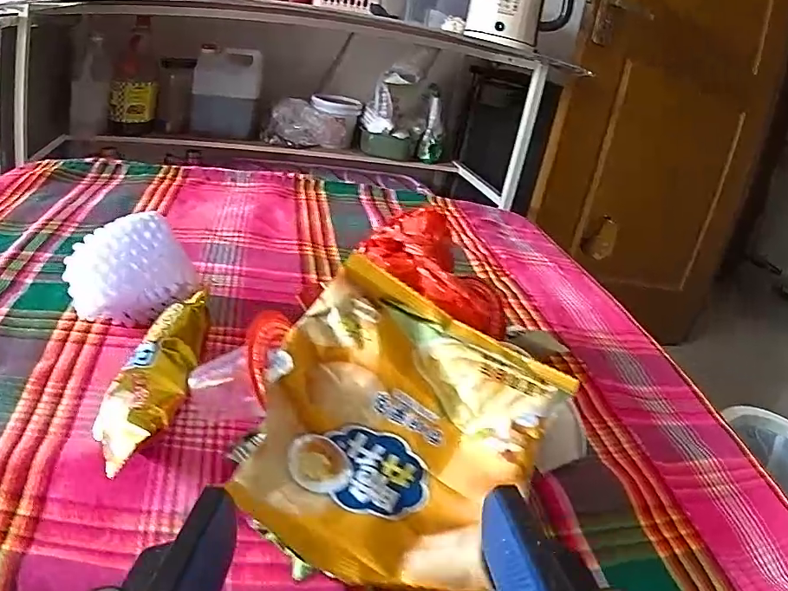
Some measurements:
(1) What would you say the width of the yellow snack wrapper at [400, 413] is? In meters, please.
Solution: Approximately 0.086 m.
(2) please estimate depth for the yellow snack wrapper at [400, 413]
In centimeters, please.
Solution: Roughly 18.7 cm.
